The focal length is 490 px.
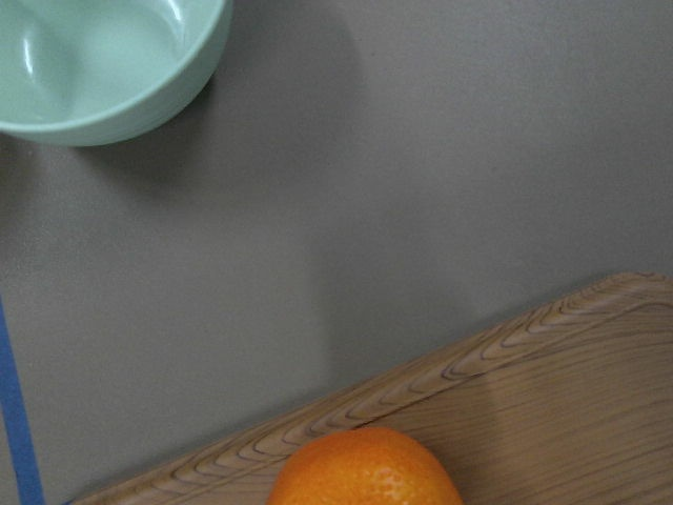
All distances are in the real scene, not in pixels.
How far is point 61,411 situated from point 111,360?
3.0cm

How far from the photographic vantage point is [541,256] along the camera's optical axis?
0.718 feet

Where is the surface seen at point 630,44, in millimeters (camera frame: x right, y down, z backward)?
(144, -103, -238)

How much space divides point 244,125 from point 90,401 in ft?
0.470

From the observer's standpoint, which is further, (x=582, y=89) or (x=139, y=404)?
(x=582, y=89)

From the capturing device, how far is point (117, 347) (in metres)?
0.218

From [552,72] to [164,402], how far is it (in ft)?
0.777

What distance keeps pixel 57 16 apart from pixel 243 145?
0.113m

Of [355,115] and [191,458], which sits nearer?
[191,458]

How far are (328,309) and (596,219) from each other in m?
0.128

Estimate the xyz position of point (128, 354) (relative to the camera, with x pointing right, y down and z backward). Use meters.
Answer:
(-0.092, 0.044, -0.217)

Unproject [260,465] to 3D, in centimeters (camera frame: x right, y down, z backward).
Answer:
(-3.0, 8.3, -19.4)

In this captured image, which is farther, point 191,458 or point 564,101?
point 564,101

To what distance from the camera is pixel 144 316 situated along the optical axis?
0.723 ft

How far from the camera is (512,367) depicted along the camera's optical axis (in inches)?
7.87

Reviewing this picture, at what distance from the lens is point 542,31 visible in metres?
0.242

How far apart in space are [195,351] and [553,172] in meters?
0.182

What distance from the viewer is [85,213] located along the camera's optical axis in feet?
0.758

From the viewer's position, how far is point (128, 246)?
0.227 metres

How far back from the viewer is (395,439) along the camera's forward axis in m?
0.162

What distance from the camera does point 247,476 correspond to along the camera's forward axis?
0.635ft
